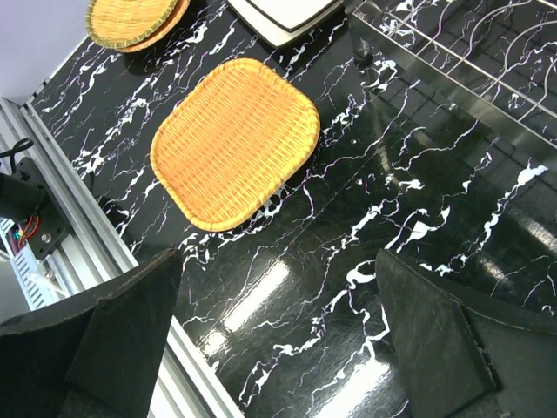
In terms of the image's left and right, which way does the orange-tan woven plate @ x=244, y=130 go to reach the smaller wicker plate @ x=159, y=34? left
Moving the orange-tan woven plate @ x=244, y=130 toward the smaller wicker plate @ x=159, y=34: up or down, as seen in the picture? up
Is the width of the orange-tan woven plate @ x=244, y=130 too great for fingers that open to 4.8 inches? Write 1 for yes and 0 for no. 1
